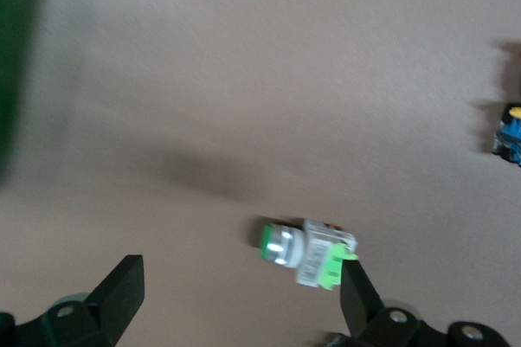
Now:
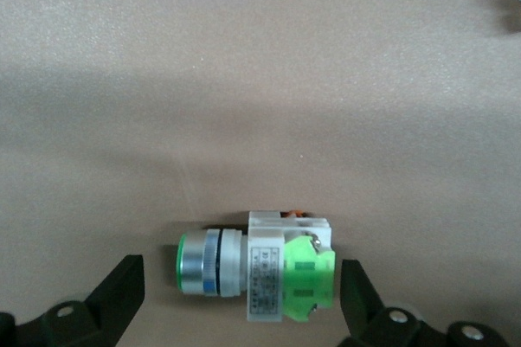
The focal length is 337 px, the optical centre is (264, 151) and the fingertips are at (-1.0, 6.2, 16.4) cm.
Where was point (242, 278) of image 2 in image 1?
[300, 258]
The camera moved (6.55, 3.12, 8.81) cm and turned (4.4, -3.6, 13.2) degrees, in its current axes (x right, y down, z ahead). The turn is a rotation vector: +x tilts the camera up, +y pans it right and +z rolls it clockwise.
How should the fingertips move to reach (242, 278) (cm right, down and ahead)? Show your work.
Same point in image 1: (300, 258)
Lens distortion: small
Without the rotation = (300, 258) rotated by (-4.4, 3.6, -13.2) degrees = (350, 274)
Disparity in x = 350 − 242 = 108 px
Pixels from centre = 350 − 264 = 86 px
Depth = (focal length × move right − pixels from centre × move ahead) ÷ disparity = (337 × 6.55 − 86 × 8.81) ÷ 108 = (2207.35 − 757.66) ÷ 108 = 1449.69 ÷ 108 = 13.4 cm
Right of the camera = (x − centre x) × depth ÷ focal length = (242 − 264) × 13.4 ÷ 337 = -0.9 cm
Down from the camera = (y − centre y) × depth ÷ focal length = (278 − 151) × 13.4 ÷ 337 = 5.0 cm
Offset = (right, down, depth) − fingertips = (-0.9, 5.0, 13.4) − (-1.0, 6.2, 16.4) = (0.1, -1.2, -3.0) cm
Between the fingers? maybe
